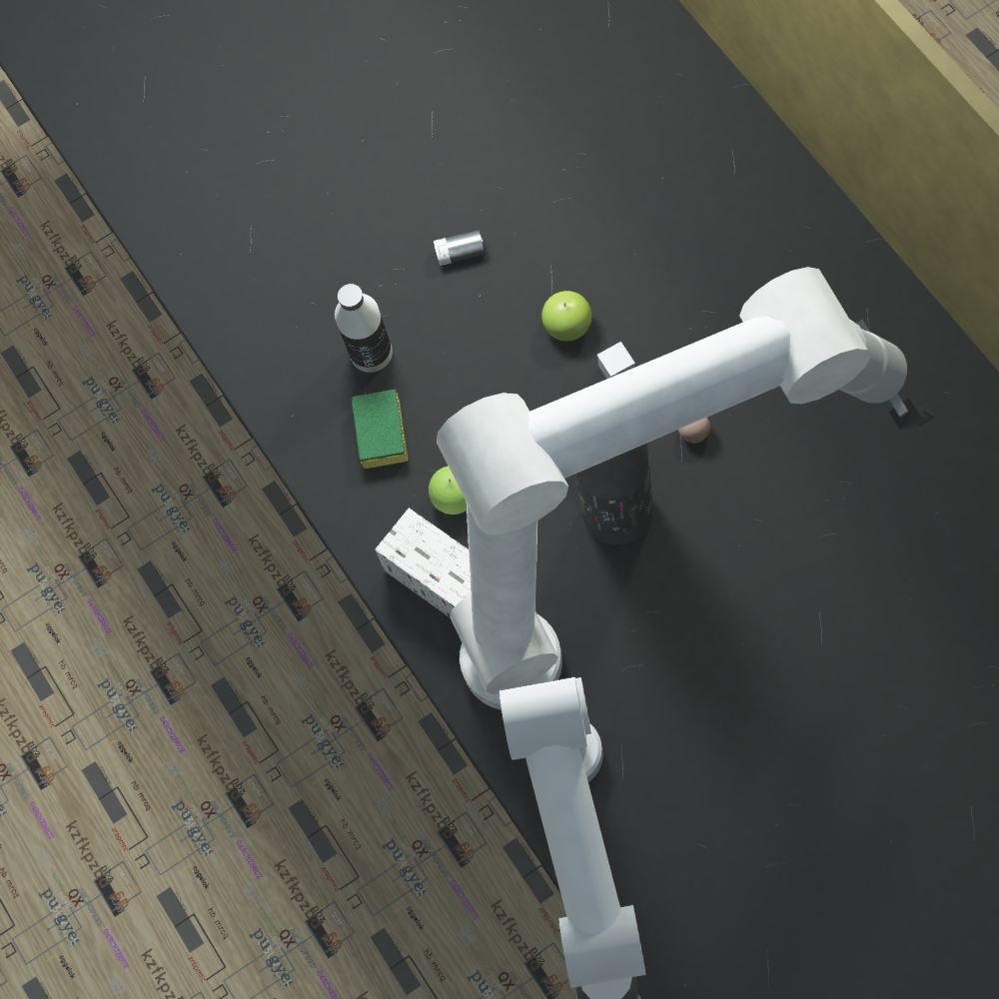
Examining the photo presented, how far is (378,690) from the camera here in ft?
11.12

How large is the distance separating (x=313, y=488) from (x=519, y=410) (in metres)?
0.71

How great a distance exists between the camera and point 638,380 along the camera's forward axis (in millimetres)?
1977

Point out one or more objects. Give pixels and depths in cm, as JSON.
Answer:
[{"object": "ball", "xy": [695, 431], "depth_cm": 254.8}, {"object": "sponge", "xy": [379, 429], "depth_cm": 259.7}]

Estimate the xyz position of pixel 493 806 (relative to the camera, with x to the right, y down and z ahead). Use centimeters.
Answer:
(-1.0, 49.0, 329.9)

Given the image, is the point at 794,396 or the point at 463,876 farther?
the point at 463,876

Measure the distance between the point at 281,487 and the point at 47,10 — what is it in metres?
0.95

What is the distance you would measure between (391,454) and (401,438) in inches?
0.96

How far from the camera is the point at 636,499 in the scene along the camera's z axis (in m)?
2.43

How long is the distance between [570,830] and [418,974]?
146.4 cm

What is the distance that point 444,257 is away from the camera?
2.68 m

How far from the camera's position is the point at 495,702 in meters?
2.45

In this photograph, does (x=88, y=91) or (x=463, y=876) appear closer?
(x=88, y=91)

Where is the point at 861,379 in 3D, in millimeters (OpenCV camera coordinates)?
(371, -123, 2118)

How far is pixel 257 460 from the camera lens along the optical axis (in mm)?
3560

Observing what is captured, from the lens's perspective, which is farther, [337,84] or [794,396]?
[337,84]

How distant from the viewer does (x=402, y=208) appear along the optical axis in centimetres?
274.4

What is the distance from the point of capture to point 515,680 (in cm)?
239.7
